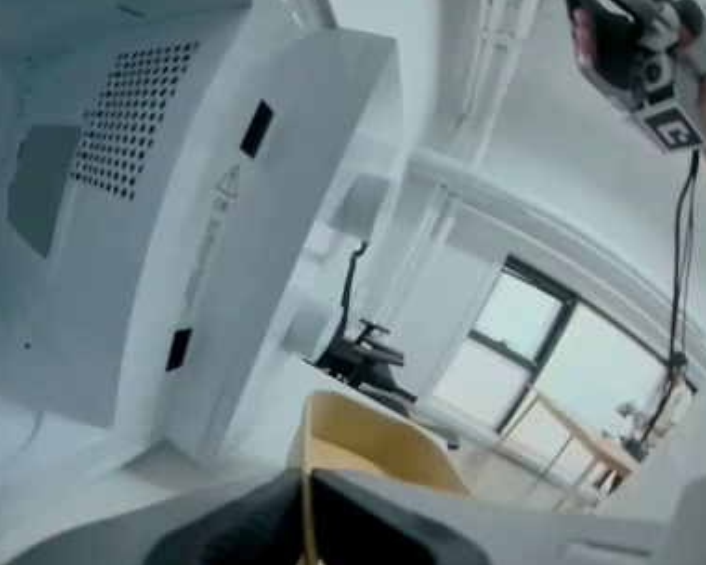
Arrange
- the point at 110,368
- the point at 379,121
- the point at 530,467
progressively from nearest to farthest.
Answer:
the point at 110,368 → the point at 379,121 → the point at 530,467

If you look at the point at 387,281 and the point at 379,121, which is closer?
the point at 379,121

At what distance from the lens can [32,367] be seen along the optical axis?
0.086 metres

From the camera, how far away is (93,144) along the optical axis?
95 millimetres

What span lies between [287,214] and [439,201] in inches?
122.43

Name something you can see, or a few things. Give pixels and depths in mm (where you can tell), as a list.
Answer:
- container [381,443]
- microwave [246,233]: 125 mm

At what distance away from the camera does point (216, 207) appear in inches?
4.47

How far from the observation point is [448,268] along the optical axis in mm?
3095

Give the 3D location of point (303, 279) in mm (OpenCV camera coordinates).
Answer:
(-25, -2, 146)

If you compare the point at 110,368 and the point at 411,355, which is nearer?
the point at 110,368

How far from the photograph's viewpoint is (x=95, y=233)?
3.58 inches

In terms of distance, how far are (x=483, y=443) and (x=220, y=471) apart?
3.633 meters

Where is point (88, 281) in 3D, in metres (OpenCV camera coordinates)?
(-0.115, -0.006, 0.091)

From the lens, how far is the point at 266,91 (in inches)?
4.39

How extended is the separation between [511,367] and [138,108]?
3730mm

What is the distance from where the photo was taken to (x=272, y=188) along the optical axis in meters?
0.123

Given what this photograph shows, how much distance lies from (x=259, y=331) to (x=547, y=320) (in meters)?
3.742

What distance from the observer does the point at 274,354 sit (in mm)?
156
